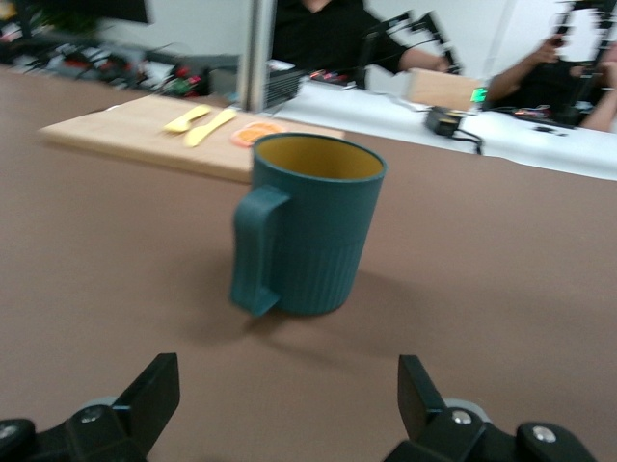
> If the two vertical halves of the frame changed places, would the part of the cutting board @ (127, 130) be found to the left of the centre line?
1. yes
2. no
2
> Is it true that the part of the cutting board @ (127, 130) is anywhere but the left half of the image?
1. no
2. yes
1
